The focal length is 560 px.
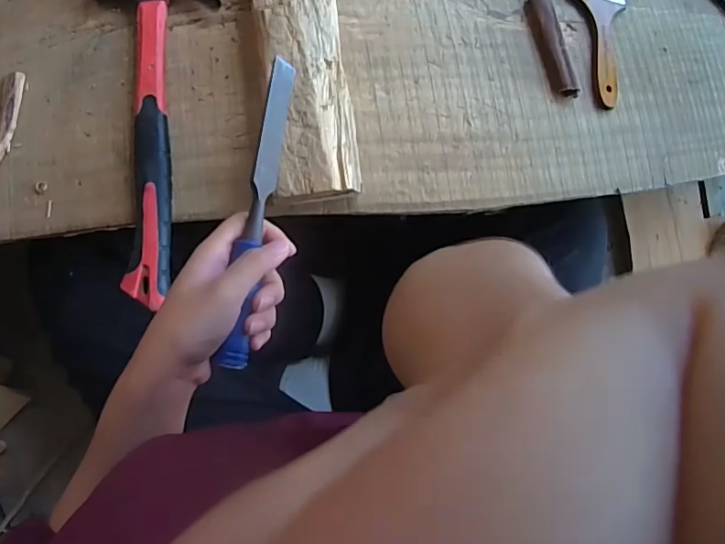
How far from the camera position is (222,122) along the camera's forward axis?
483 mm

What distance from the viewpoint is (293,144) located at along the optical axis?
445 millimetres

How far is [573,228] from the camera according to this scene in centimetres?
59.5

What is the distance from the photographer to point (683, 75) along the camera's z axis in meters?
0.543

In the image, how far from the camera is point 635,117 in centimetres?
53.3

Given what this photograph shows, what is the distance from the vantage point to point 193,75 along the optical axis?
1.579 ft

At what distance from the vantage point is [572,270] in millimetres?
603

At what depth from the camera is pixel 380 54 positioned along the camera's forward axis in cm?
50.1
